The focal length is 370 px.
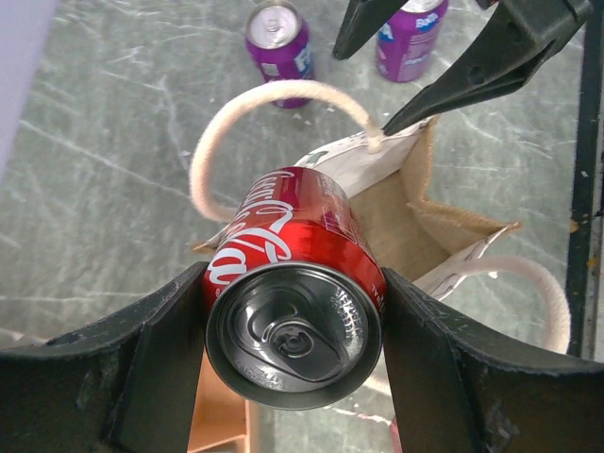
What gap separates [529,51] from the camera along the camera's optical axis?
136 millimetres

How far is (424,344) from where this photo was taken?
0.306 ft

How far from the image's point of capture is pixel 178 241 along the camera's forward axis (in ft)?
1.464

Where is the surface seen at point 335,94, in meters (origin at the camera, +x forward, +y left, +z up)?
(0.221, -0.021, 0.080)

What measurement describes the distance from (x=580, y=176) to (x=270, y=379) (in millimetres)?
446

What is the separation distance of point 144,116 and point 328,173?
289 millimetres

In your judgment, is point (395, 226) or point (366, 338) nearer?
point (366, 338)

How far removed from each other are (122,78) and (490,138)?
1.562 feet

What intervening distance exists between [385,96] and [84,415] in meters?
0.450

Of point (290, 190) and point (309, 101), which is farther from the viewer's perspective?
point (309, 101)

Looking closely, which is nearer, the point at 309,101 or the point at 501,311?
the point at 501,311

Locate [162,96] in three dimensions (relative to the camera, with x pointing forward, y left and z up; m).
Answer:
(0.484, 0.182, 0.174)

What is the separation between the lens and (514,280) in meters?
0.390

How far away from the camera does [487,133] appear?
0.421 m

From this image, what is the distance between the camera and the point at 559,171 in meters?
0.404

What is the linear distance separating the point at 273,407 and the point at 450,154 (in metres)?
0.380

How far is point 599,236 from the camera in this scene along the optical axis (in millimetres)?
392

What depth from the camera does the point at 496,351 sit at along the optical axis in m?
0.073

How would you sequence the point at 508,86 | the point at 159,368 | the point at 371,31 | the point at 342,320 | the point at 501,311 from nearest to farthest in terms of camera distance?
the point at 159,368, the point at 342,320, the point at 508,86, the point at 371,31, the point at 501,311

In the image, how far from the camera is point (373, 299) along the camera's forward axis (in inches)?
4.55

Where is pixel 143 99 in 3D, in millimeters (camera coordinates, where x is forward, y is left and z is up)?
(487, 209, 172)

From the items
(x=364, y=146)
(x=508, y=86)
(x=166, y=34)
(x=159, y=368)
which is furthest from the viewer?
(x=166, y=34)

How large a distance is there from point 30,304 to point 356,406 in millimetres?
412
